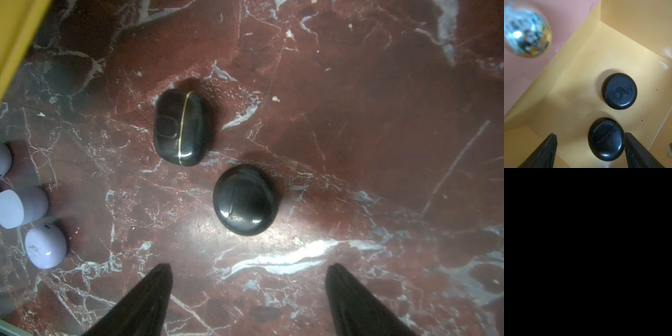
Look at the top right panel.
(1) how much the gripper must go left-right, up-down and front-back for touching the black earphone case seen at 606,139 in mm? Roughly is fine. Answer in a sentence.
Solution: That's 21 millimeters right, 25 millimeters down and 14 millimeters forward.
